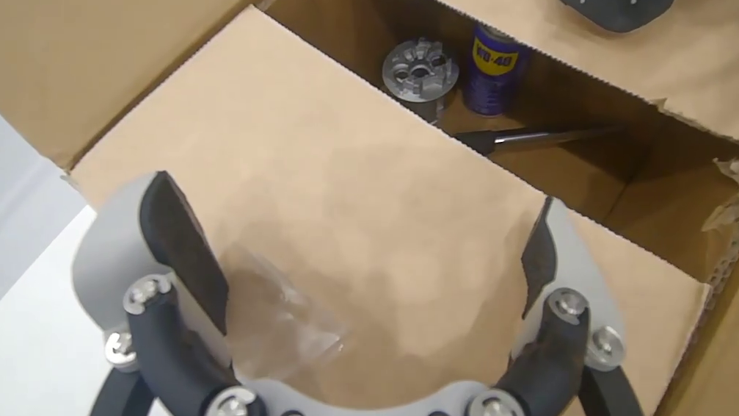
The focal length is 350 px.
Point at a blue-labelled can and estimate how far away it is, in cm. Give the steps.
Pixel: (499, 59)
Endpoints: (469, 65), (517, 81)
Span in pixels = √((517 - 469)² + (81 - 65)²) = 51 px
Actual span ≈ 3.6 cm
Distance from the camera = focal length × actual span / span in pixels = 350 × 3.6 / 51 = 24.7 cm
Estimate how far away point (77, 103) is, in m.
0.155
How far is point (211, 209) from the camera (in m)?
0.144
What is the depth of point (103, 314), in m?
0.075
